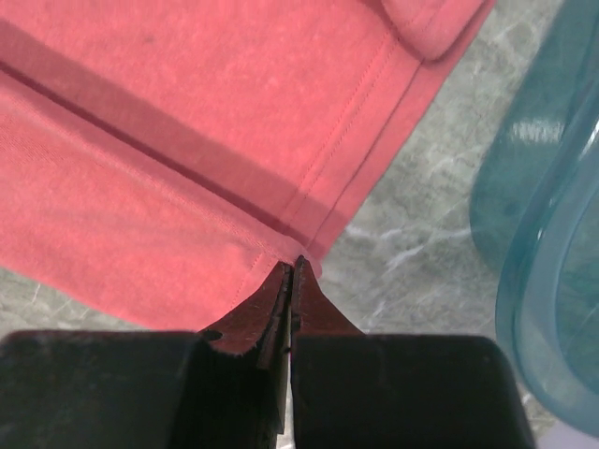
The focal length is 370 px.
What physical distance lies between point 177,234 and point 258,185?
1.85 inches

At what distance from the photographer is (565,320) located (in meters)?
0.224

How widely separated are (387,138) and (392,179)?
21 mm

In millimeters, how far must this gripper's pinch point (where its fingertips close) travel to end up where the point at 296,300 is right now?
51

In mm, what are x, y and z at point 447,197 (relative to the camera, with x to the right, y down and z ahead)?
(73, -13, 190)

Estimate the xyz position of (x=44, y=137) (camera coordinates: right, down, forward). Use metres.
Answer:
(-0.115, -0.037, 0.159)

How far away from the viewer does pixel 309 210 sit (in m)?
0.182

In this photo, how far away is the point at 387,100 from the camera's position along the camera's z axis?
16.8 cm

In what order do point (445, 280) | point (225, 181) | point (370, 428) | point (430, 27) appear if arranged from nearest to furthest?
point (370, 428) < point (430, 27) < point (225, 181) < point (445, 280)

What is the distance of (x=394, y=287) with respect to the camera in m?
0.203

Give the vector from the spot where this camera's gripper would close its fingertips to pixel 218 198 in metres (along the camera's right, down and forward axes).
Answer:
(-0.036, -0.030, 0.023)

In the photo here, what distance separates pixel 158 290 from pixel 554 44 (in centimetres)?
22.6

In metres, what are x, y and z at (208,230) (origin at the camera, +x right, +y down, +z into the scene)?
(-0.049, 0.004, 0.182)

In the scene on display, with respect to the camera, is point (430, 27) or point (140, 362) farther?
point (430, 27)

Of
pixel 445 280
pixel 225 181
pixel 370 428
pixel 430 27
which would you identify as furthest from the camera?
pixel 445 280

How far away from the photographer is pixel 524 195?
0.631ft

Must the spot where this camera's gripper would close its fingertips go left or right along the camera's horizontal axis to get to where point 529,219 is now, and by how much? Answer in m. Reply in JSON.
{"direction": "right", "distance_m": 0.071}

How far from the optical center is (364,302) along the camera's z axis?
0.669ft

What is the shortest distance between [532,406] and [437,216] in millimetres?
163

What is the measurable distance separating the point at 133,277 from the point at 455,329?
0.182 meters

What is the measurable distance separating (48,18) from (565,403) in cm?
24.2

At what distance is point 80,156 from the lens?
0.535 ft

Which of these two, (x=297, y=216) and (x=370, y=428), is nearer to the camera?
(x=370, y=428)

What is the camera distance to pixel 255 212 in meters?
0.179

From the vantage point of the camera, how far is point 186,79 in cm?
15.6

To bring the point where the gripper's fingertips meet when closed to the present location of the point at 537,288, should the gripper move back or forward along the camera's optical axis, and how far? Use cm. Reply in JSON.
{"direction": "back", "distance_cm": 3.8}

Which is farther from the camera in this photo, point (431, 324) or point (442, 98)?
point (431, 324)
